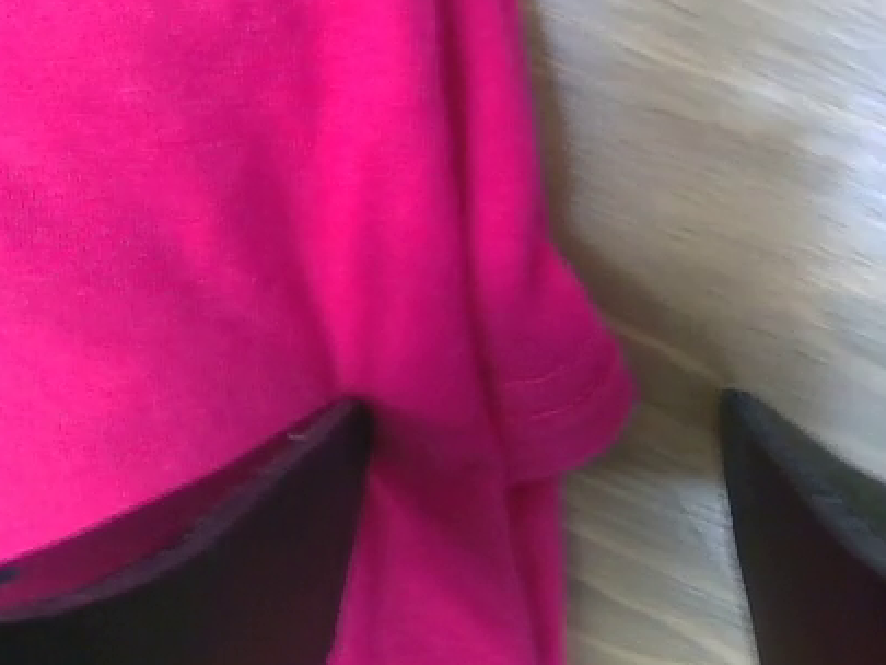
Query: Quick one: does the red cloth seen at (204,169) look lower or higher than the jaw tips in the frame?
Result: higher
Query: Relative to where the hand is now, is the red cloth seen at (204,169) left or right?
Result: left
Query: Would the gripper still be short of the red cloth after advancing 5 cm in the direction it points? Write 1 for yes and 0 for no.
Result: 0
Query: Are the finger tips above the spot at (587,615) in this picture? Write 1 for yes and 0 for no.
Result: 1
